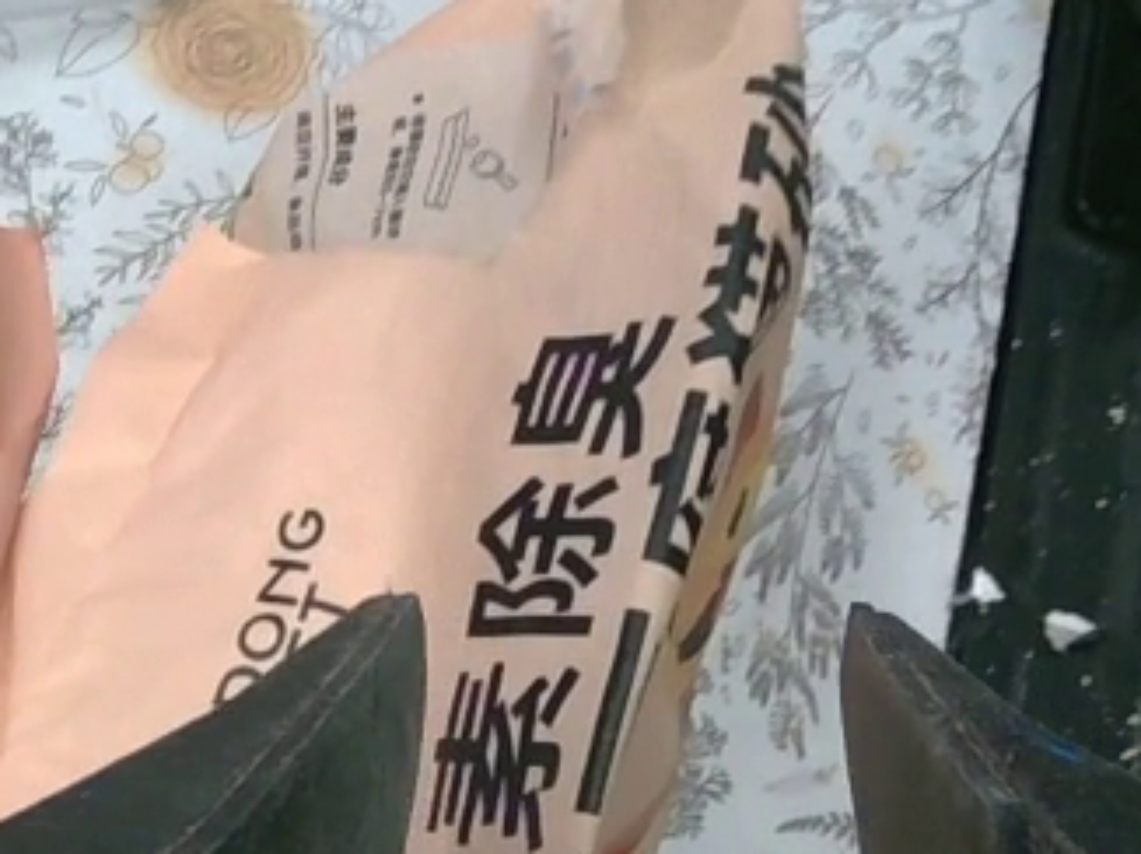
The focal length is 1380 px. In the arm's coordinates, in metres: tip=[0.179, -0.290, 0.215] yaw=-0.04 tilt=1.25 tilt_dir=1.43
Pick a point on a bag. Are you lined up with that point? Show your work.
Bag: pixel (474, 358)
Going straight down, the gripper lands at: (581, 683)
Gap right in the picture: about -0.012 m
Gap up in the picture: about 0.054 m
Picture right, in the arm's axes = (cos(yaw), sin(yaw)) = (cos(-0.04), sin(-0.04)) = (0.999, -0.040)
Picture up, in the arm's axes = (-sin(yaw), cos(yaw)) = (0.040, 0.999)
Move = gap right * picture right + gap up * picture up = -0.012 * (0.999, -0.040) + 0.054 * (0.040, 0.999) = (-0.010, 0.054) m
Goal = tip + move = (0.179, -0.290) + (-0.010, 0.054) = (0.169, -0.236) m
Length of the move = sqrt((-0.010)^2 + 0.054^2) = 0.055 m
Lined up (within 0.02 m)? 0.055 >= 0.02, so no
